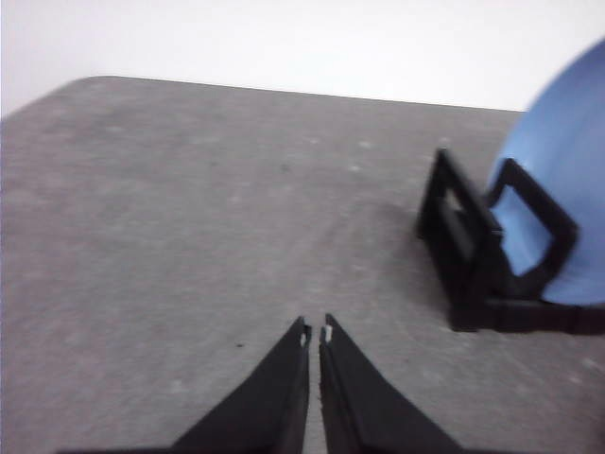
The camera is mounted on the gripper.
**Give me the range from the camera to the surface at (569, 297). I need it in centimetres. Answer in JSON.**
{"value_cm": 26.8}

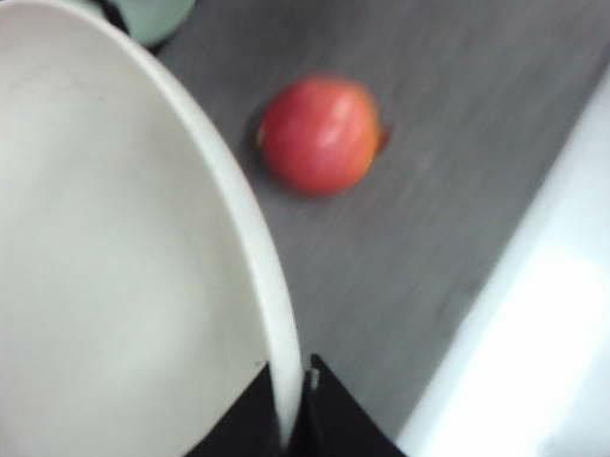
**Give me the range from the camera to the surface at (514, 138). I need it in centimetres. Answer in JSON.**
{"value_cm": 41.7}

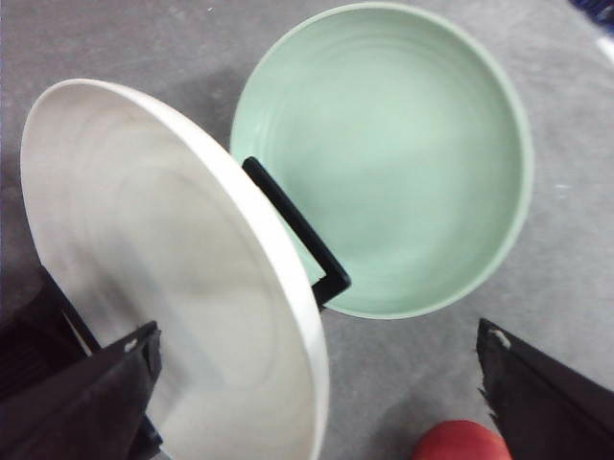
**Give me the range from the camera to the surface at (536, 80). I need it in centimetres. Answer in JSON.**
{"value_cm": 54.9}

